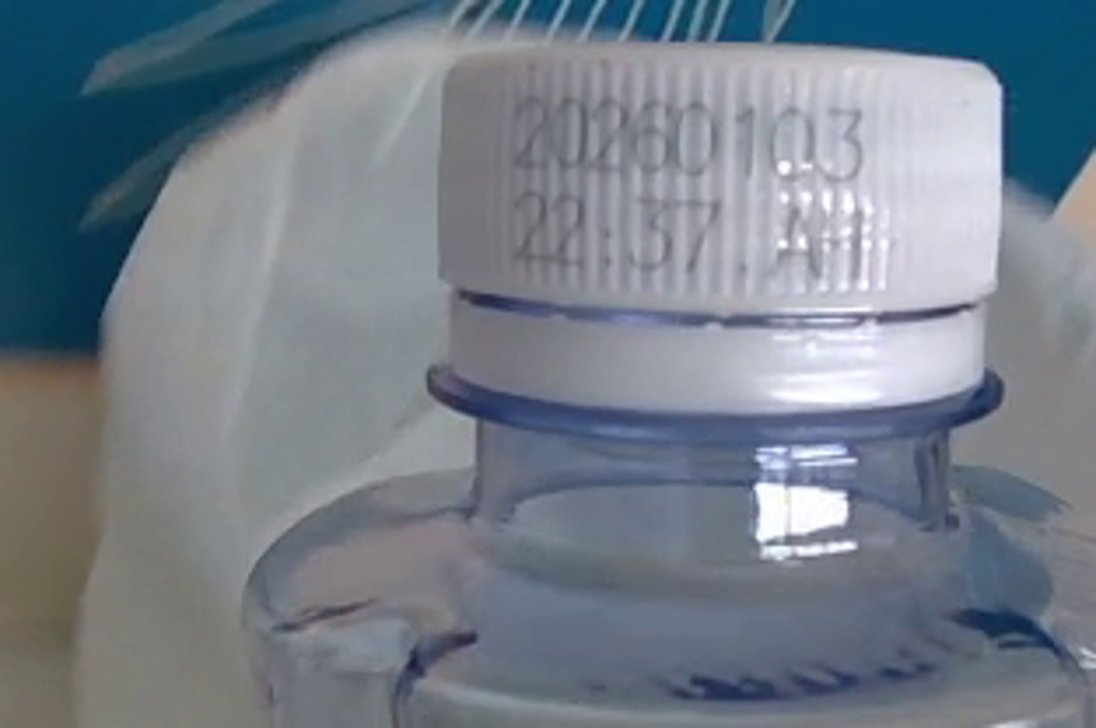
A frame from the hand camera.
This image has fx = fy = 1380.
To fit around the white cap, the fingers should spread 1.9 cm.
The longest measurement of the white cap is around 3.3 cm.
